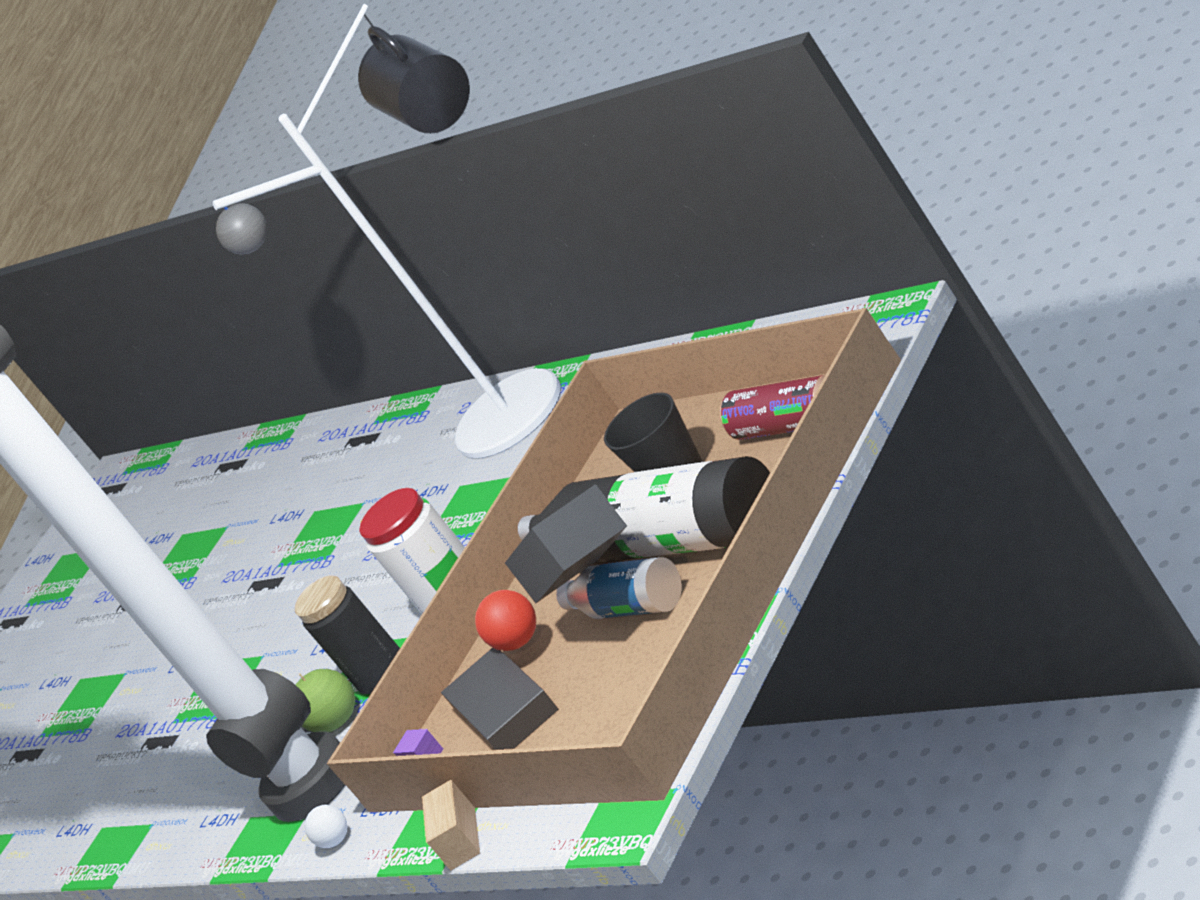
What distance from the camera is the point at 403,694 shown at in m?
2.854

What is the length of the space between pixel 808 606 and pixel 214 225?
0.879 metres

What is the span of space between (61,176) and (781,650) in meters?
3.206

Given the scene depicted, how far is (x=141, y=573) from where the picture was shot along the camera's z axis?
2725 millimetres

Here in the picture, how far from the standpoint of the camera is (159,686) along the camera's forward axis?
328.0 centimetres

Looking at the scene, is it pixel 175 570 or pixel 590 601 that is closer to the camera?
pixel 590 601

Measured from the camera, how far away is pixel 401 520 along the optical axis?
2.925m

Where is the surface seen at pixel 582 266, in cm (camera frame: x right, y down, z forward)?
(-2.0, -21.2, 319.5)

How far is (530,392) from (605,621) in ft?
1.728

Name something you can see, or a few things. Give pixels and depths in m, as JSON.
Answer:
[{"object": "ball", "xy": [241, 228], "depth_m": 3.061}, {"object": "bottle", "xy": [671, 506], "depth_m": 2.766}]

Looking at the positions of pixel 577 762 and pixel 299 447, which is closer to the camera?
pixel 577 762

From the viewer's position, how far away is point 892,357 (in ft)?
9.439

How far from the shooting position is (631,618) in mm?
2799

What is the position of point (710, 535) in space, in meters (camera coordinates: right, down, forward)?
(0.110, 0.085, 2.749)

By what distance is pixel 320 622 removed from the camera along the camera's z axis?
292.5 cm

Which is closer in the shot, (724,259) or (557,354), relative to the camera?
(724,259)

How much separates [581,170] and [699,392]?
0.280 metres

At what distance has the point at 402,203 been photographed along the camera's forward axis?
3250 mm
